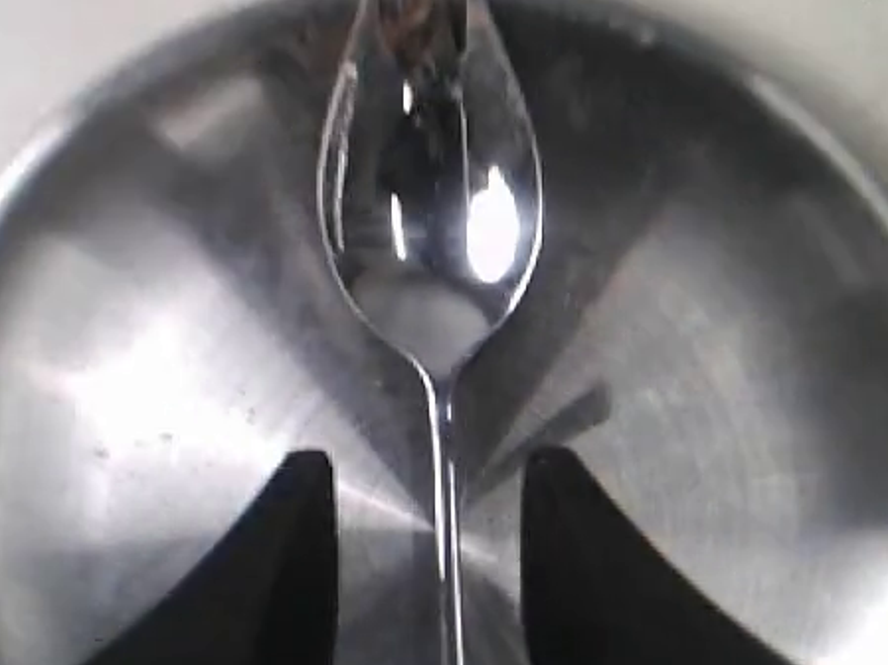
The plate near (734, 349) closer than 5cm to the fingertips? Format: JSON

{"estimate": false}

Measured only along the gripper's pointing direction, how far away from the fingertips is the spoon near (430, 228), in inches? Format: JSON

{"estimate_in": 2.4}

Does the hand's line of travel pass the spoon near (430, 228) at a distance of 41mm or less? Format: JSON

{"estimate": true}

